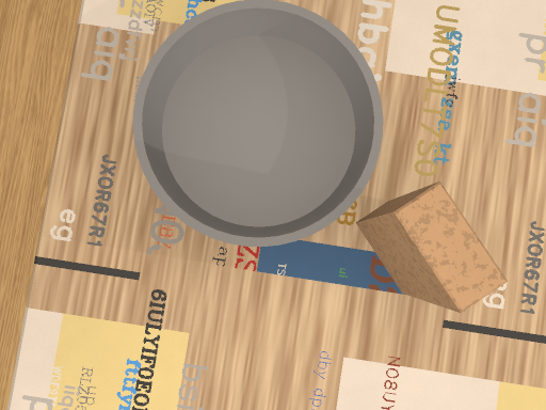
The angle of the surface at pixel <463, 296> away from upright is 90°.
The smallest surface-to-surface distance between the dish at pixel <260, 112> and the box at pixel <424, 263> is 8 mm.
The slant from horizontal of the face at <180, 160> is 0°.
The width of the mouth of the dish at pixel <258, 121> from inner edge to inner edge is 103 mm.
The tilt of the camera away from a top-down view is 4°.
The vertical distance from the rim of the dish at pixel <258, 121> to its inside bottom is 20 mm.
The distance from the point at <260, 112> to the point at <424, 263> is 120 mm.
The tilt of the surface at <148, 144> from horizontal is 76°.
